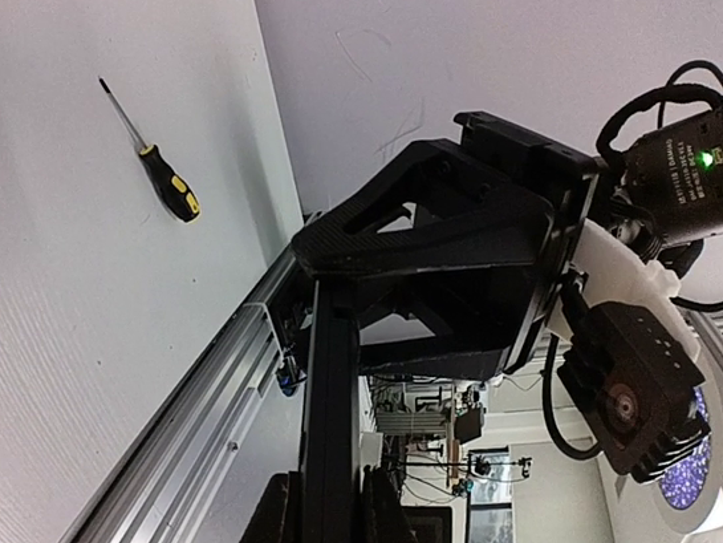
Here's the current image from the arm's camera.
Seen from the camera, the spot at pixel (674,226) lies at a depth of 7.2 inches.
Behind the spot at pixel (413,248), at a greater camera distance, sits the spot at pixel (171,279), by 10.3 inches.
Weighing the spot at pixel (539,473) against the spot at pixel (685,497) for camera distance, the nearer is the spot at pixel (685,497).
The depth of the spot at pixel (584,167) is 5.9 inches.
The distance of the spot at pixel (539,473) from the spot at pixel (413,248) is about 237.7 inches.
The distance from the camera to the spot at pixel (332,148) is 29.3 inches.
